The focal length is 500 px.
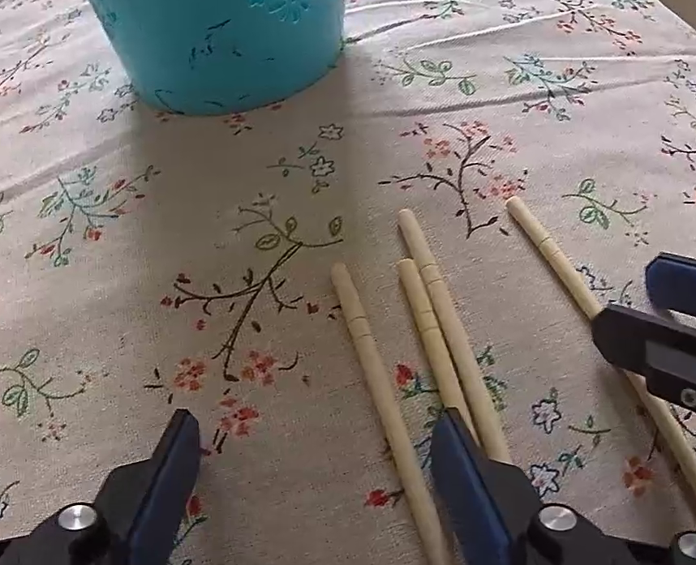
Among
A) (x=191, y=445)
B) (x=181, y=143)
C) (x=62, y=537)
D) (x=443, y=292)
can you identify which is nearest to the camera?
(x=62, y=537)

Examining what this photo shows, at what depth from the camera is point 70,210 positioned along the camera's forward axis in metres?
0.167

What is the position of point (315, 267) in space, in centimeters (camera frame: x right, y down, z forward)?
(-1.0, -0.5, 15.3)

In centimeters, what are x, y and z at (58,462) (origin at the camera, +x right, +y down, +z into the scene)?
(-8.3, 5.2, 12.0)

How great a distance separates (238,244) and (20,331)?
0.081 meters

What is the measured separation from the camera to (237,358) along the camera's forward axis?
0.139m

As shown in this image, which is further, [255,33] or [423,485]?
[255,33]

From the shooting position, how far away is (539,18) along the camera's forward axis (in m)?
0.224

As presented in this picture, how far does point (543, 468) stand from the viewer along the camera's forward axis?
12.0 centimetres

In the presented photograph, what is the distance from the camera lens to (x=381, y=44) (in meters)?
0.212

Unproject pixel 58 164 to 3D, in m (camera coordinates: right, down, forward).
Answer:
(-0.120, -0.051, 0.180)

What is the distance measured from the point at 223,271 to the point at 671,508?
0.155 meters

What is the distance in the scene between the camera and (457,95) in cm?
19.4

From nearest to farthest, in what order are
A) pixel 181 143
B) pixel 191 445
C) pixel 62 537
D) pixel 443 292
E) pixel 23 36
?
pixel 62 537, pixel 191 445, pixel 443 292, pixel 181 143, pixel 23 36

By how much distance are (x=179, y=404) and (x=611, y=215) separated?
6.17 inches

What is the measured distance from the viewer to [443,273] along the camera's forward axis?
152 millimetres

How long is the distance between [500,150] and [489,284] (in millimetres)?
59

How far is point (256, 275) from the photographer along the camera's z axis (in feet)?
0.500

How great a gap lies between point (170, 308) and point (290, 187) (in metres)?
0.058

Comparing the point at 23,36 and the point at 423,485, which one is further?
the point at 23,36

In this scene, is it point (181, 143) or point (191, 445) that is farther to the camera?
point (181, 143)

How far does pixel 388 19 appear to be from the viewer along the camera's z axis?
22.3cm

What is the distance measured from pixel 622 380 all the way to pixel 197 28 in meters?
0.178
